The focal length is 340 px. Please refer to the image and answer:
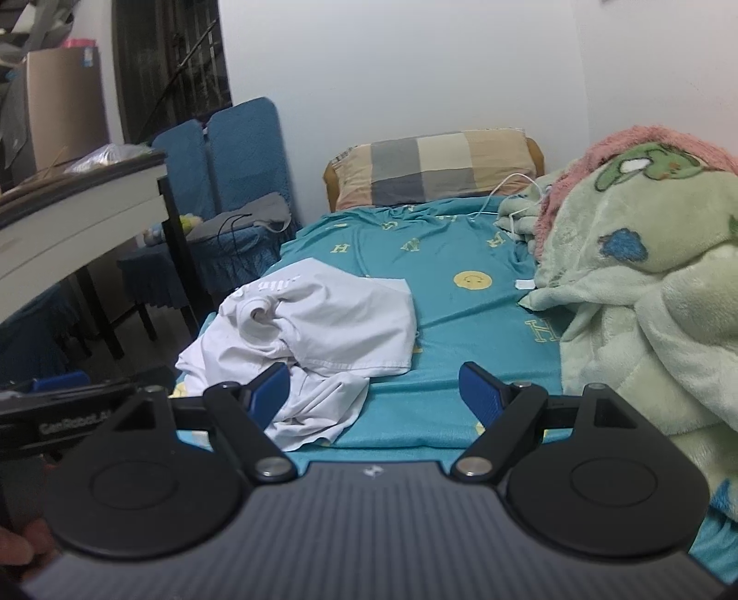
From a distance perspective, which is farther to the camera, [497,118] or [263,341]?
[497,118]

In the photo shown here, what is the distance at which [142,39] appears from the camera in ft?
4.229

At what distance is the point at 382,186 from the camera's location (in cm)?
108.8

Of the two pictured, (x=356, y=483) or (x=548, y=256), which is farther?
(x=548, y=256)

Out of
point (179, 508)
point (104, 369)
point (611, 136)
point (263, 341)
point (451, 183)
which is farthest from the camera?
point (104, 369)

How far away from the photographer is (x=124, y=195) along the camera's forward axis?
0.675 m

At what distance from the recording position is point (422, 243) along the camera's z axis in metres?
0.767

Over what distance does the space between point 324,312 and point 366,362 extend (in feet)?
0.247

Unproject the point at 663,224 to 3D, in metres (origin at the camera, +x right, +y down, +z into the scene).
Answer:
(0.309, -0.063, 0.268)

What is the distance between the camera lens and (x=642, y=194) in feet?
1.017

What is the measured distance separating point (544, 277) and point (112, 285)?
1986 millimetres

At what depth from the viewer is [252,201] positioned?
144.0 centimetres

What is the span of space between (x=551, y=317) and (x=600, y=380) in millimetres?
207

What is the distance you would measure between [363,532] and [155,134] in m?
2.122

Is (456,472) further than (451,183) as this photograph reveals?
No

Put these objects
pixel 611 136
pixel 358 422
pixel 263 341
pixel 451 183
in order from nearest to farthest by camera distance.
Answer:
pixel 358 422
pixel 263 341
pixel 611 136
pixel 451 183

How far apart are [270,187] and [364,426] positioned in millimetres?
1334

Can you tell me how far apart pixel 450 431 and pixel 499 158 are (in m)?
1.001

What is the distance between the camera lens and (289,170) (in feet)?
4.741

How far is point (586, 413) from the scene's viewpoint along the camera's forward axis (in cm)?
6.9

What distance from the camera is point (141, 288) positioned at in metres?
1.220

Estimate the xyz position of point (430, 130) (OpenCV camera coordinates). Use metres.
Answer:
(0.219, -0.605, 1.265)

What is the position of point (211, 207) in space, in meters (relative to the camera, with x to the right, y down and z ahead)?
(-0.754, -0.346, 1.435)
